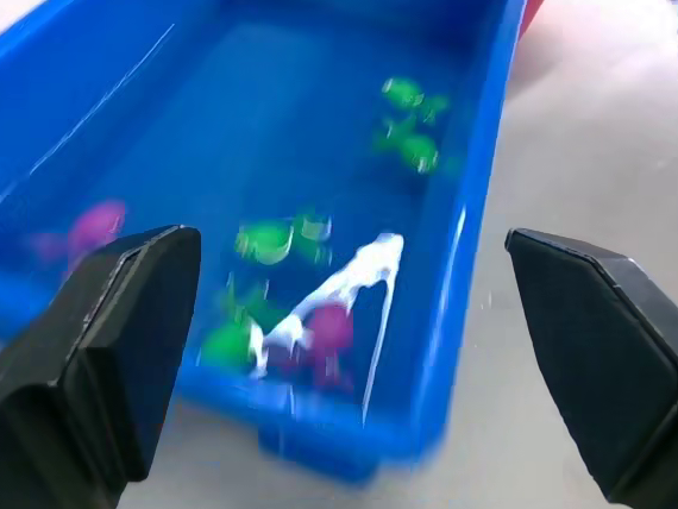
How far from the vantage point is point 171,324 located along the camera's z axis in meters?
0.08

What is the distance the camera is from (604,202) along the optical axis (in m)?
0.27

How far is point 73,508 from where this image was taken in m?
0.06

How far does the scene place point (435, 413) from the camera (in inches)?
4.60

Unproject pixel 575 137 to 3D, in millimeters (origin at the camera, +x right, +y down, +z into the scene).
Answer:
(152, -75, 300)

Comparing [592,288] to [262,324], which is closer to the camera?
[592,288]

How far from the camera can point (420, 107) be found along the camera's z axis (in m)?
0.26

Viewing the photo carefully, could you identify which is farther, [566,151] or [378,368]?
[566,151]

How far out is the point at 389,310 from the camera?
0.18m

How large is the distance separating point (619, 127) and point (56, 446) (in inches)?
14.05

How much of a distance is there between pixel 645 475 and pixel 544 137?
26.6 centimetres

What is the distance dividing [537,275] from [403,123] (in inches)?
7.05

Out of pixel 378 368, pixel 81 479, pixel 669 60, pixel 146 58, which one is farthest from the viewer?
pixel 669 60

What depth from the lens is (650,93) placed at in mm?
342

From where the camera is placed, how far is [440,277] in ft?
0.46

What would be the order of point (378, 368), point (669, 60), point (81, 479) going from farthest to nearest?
point (669, 60), point (378, 368), point (81, 479)

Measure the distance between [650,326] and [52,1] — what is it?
23.2 cm

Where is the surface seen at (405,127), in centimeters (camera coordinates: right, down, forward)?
(3.5, -6.8, 25.1)

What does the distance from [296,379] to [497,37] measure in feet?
0.57

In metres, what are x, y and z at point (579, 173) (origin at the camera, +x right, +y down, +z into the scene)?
(0.144, -0.049, 0.280)

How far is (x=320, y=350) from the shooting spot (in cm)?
17.7

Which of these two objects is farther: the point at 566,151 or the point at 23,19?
the point at 566,151

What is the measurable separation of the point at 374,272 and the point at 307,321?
0.04 meters
